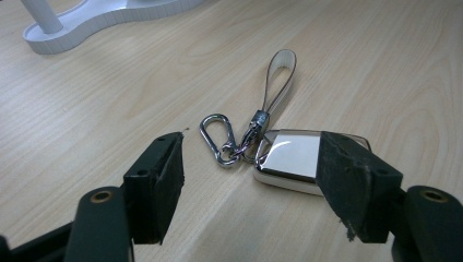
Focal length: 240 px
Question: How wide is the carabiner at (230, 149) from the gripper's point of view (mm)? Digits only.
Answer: 18

